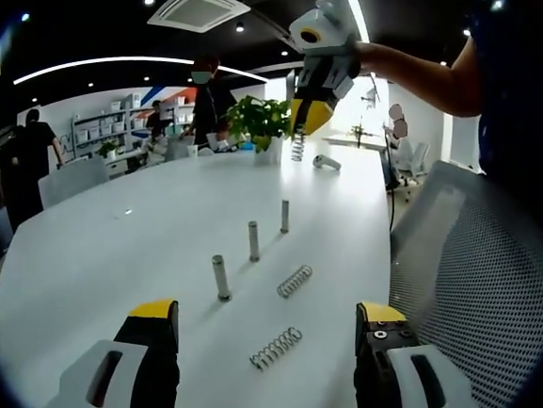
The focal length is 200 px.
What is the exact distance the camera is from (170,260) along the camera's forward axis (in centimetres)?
26.7

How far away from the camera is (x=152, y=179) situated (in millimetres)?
743

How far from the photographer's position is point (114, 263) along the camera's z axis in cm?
24.4

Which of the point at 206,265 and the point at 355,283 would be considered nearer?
the point at 355,283

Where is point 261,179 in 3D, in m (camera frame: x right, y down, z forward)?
(-0.036, -0.085, 0.685)

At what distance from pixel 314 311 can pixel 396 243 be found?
21.0 cm

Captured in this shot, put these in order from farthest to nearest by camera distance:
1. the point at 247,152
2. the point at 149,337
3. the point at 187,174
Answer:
the point at 247,152, the point at 187,174, the point at 149,337

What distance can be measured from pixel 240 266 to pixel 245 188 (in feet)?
1.14

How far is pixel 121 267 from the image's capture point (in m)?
0.24

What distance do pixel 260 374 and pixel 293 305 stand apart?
0.09 metres

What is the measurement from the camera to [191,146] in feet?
3.91

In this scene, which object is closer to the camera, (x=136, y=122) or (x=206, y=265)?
(x=206, y=265)

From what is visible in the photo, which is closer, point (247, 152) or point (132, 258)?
point (132, 258)

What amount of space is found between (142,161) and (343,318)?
3275 millimetres

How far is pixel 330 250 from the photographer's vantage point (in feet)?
0.97

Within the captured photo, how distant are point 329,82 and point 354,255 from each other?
250mm

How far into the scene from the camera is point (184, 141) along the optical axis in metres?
1.50

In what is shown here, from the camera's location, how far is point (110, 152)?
232.8 cm

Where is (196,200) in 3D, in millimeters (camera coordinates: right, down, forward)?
(-201, -11, 507)

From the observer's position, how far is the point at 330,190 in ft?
1.87

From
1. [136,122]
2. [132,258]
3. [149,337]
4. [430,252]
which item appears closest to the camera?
[149,337]

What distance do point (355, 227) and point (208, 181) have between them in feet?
1.69

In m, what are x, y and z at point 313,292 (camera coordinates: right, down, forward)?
(0.050, 0.105, 0.217)
